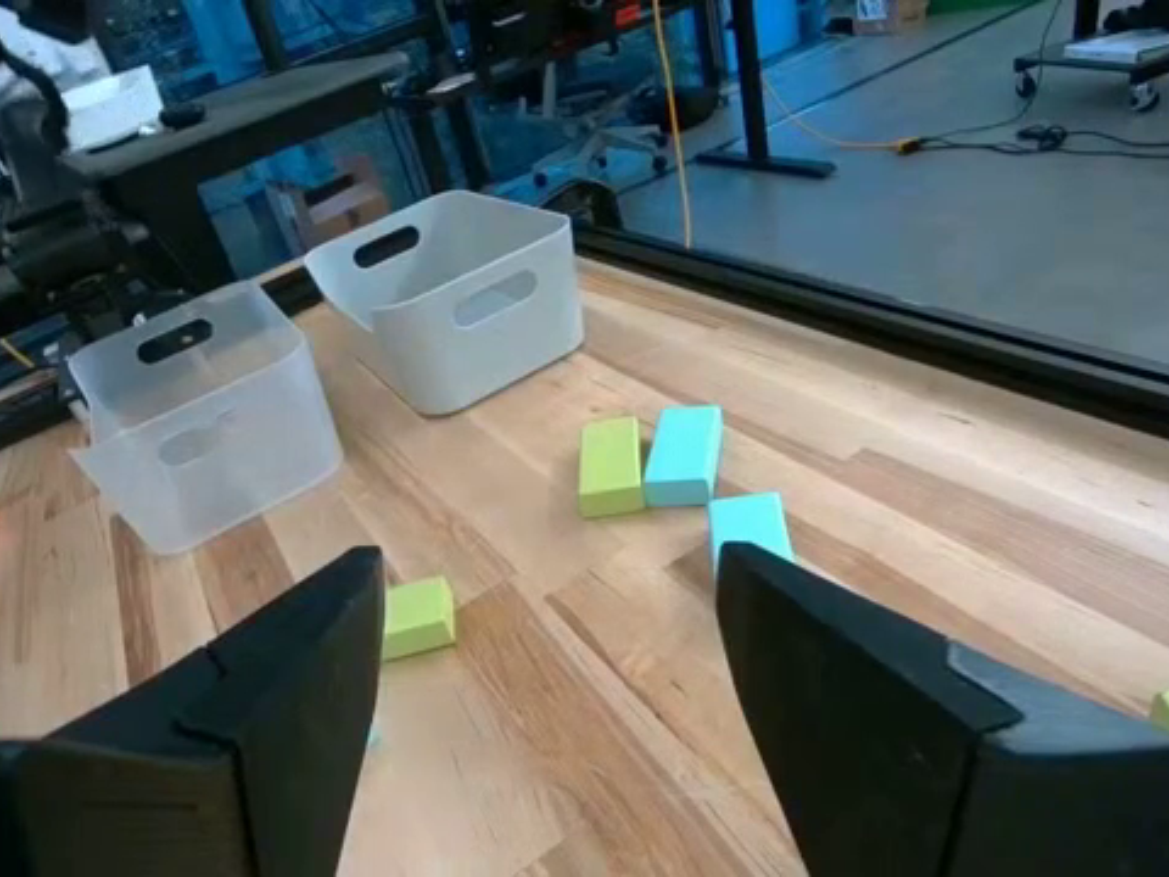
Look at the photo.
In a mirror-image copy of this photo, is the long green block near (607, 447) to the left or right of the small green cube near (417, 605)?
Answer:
left
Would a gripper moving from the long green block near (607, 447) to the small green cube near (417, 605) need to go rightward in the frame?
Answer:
no
